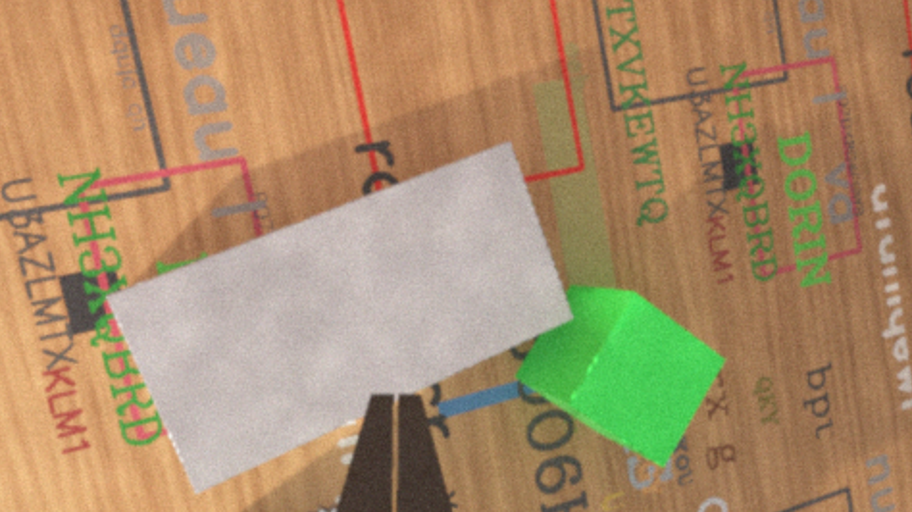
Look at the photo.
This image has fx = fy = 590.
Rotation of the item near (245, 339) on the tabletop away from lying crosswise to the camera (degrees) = 22
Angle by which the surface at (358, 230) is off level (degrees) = 0
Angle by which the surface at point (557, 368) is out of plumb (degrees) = 0
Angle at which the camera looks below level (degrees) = 72
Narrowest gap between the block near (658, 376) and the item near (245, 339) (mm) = 6
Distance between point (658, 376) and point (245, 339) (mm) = 184
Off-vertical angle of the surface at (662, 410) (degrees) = 90
